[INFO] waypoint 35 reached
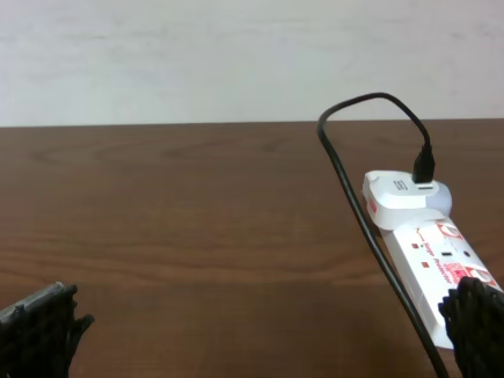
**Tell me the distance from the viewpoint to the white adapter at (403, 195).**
33.6 cm

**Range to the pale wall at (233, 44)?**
55.3 cm

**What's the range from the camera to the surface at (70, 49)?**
55.9 cm

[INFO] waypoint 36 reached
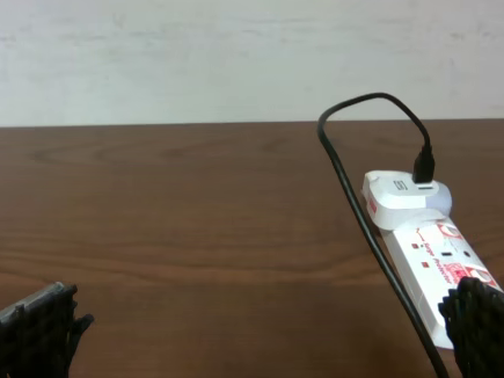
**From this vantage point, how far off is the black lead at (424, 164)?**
33.9 cm

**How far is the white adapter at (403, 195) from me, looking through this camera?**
33.6 cm

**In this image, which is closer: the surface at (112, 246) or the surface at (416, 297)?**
The surface at (416, 297)

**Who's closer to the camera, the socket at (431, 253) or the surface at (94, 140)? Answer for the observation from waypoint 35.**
The socket at (431, 253)

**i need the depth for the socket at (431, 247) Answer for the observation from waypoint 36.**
31.9 cm

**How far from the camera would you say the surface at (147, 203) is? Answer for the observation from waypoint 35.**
43.0 cm

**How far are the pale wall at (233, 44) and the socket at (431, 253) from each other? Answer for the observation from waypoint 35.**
40.0 cm

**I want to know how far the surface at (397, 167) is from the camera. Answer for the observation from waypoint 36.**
46.9 cm

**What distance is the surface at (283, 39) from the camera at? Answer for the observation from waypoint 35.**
54.8 cm

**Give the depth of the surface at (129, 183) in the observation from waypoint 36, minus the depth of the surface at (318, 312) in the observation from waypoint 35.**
17.7 cm

